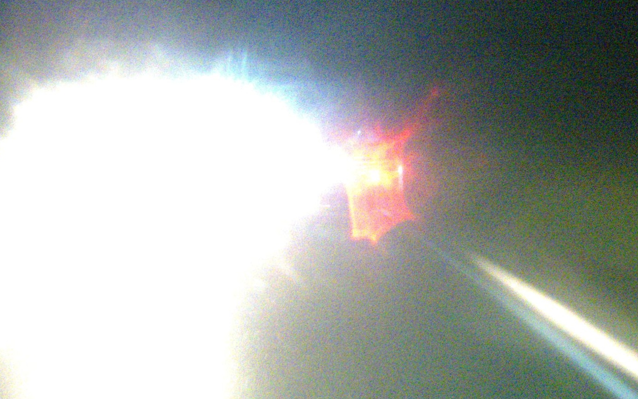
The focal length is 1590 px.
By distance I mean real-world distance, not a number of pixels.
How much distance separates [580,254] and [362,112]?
6860mm

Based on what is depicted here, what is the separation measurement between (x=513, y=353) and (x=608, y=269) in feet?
22.2

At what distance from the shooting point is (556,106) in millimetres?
46723

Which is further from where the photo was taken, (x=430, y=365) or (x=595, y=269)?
(x=595, y=269)

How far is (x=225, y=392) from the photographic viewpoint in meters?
9.95

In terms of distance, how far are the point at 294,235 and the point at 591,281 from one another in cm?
1076

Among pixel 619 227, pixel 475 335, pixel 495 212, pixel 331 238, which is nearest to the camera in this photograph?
pixel 475 335

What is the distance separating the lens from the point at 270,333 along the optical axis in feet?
42.3

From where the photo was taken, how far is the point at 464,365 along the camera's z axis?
36.3 ft

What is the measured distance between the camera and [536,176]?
32.8 m

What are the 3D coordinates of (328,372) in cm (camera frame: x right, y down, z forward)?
(7, 116, 1071)

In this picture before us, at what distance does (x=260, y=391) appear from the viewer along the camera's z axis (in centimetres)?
985

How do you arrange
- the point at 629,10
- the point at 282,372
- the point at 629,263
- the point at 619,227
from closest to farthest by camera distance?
the point at 282,372 < the point at 629,263 < the point at 619,227 < the point at 629,10

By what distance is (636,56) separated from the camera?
33.8m

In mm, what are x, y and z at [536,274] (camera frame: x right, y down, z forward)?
(2385, 816, 17388)

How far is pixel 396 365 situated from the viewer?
1087cm

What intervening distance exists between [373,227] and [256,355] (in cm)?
1524

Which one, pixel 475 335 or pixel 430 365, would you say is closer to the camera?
pixel 430 365

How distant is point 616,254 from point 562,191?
753cm

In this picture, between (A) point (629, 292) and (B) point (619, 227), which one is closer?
(A) point (629, 292)

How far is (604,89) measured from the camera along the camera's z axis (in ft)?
126

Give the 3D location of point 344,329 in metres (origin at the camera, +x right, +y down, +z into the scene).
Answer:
(0.21, 1.10, 13.56)

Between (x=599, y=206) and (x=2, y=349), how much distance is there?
13298 mm
